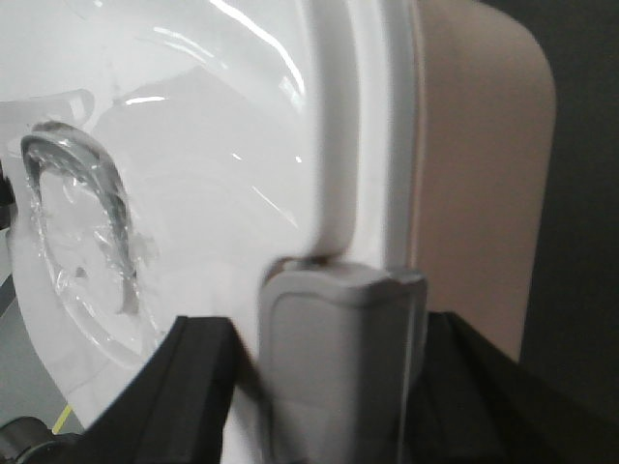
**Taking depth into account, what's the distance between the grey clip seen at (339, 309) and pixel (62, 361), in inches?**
Looks like 8.0 in.

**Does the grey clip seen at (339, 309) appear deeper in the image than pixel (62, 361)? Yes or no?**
No.

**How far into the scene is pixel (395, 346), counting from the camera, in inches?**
It's about 3.2 in away.

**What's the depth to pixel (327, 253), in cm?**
Maybe 9.0 cm.

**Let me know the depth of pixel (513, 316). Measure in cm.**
Approximately 13.1 cm.

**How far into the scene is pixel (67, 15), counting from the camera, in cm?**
13.2 cm from the camera.

